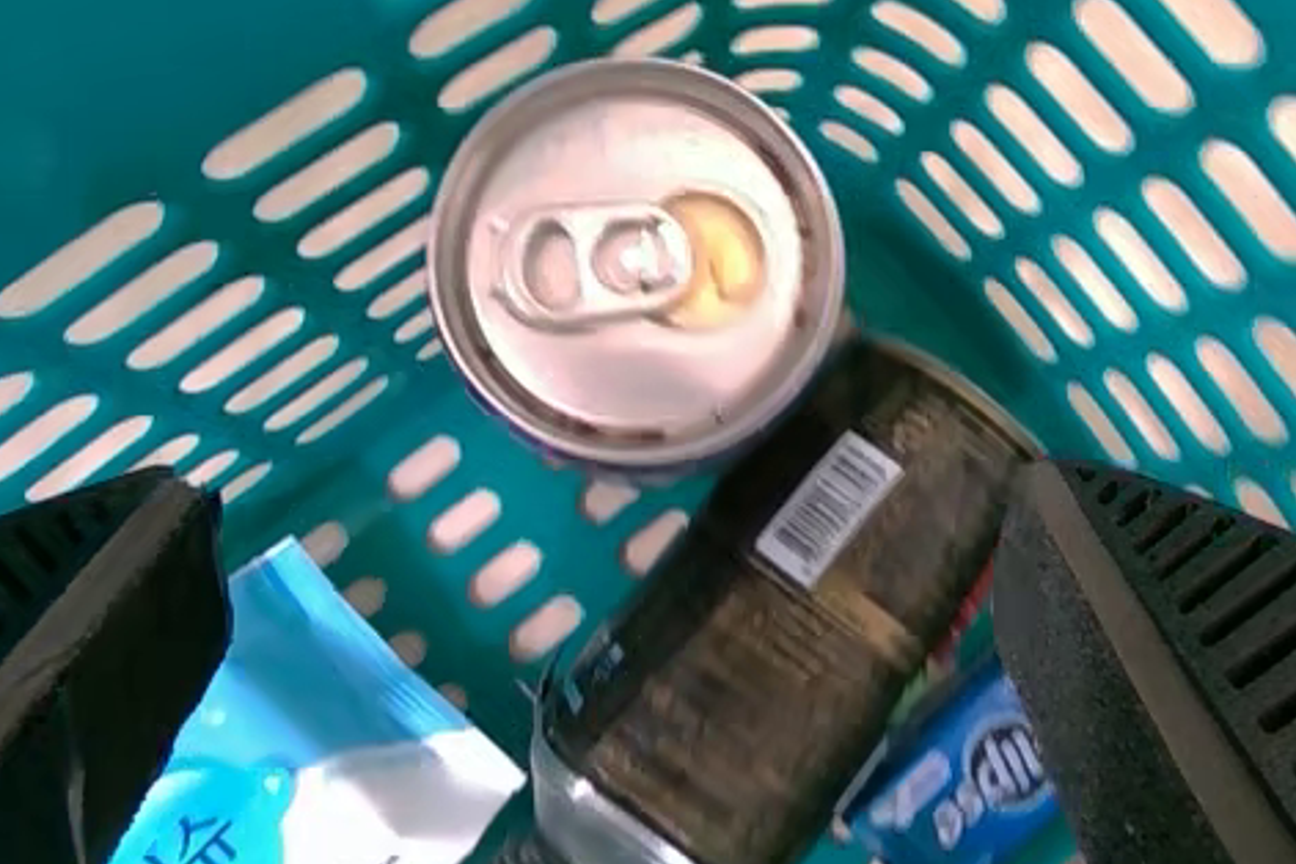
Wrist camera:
If the camera rolled a half turn around its lens axis, which side of the image would the blue-white wipes pack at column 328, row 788 be on, left or right?
Right.
Suppose a caption reads 'the small blue packet at column 956, row 793 appears on the right side of the blue-white wipes pack'. Is the caption in error?
No.
Does the part of the basket at column 1165, row 56 lie within pixel columns 0 to width / 2?
No.
